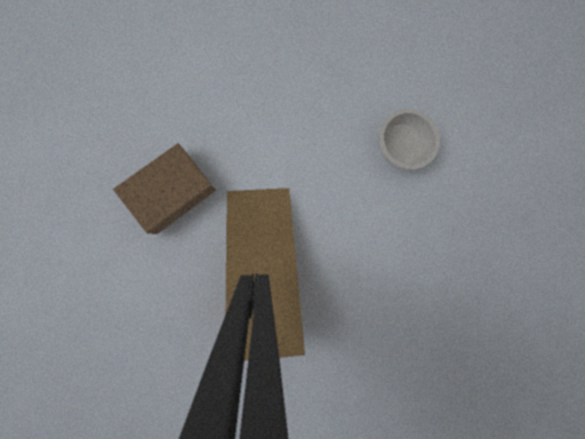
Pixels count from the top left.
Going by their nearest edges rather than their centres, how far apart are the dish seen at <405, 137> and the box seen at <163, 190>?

13.5 centimeters.

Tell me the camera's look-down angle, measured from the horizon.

83 degrees.

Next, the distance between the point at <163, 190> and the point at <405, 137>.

19.9 centimeters.

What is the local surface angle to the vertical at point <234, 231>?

69 degrees.

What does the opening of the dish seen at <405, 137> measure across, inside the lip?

4.3 centimeters.

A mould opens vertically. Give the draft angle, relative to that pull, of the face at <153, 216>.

89 degrees.

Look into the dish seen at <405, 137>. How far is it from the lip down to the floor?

1.3 centimeters.

